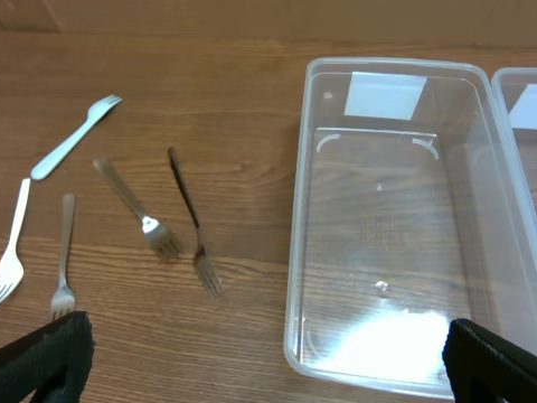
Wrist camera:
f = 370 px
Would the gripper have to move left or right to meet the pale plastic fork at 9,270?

Left

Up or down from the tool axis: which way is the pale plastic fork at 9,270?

Down

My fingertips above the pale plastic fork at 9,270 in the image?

Nope

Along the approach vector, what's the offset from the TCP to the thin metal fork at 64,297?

21.2 cm

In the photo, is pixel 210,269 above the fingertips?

Yep

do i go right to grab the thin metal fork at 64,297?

Nope

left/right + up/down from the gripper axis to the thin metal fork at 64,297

20.7 cm to the left / 17.2 cm down

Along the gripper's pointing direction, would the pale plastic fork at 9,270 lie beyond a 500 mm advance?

Nope

